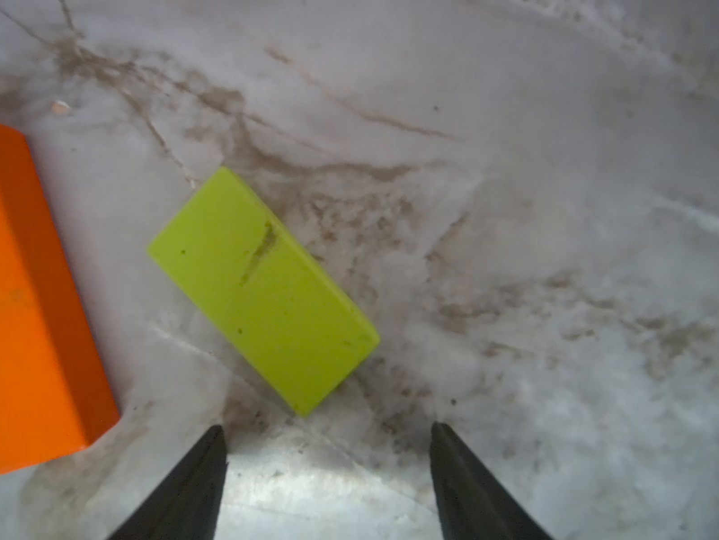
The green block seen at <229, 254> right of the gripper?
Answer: no
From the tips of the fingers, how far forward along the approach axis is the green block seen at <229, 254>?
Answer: around 0.9 cm
